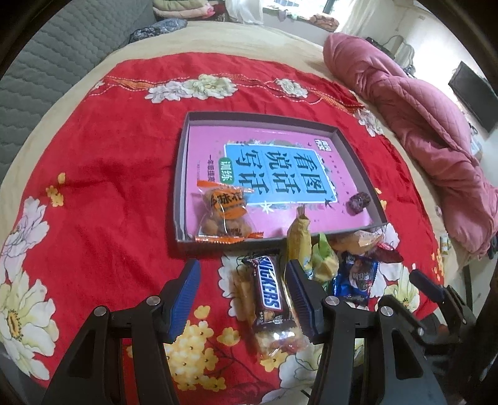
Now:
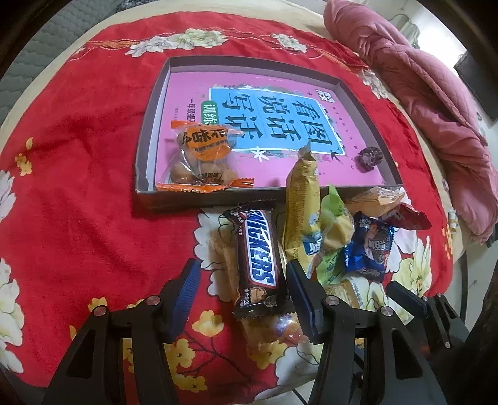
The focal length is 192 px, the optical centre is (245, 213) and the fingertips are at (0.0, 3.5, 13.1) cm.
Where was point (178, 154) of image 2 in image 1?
[208, 213]
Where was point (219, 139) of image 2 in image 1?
[238, 201]
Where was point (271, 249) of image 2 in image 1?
[277, 284]
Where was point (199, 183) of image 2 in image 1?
[224, 236]
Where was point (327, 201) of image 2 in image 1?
[316, 247]
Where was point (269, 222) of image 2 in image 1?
[274, 265]
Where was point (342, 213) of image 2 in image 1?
[329, 254]
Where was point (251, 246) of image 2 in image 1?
[262, 283]
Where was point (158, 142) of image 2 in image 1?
[186, 195]
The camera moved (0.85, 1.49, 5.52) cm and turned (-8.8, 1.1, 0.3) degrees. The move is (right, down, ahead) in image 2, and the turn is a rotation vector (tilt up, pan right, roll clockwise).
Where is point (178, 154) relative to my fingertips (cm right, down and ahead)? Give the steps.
Same point in image 1: (208, 213)
Lens distortion: too large to triangulate
Depth ~ 13.2 cm
Right of the camera ~ -4.9 cm
Down from the camera ~ -4.4 cm
From the fingertips = (right, down, depth) - fingertips = (-4.9, -4.4, 13.2) - (0.0, 3.5, 13.1) = (-4.9, -7.9, 0.1) cm
If I closed now, would that point be between the fingertips? no
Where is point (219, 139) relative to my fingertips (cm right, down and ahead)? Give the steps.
Same point in image 1: (238, 201)
Lens distortion: too large to triangulate
Depth ~ 13.9 cm
Right of the camera ~ -2.0 cm
Down from the camera ~ -5.7 cm
From the fingertips = (right, down, depth) - fingertips = (-2.0, -5.7, 13.9) - (0.0, 3.5, 13.1) = (-2.0, -9.2, 0.8) cm
If I closed now, would that point be between the fingertips? no
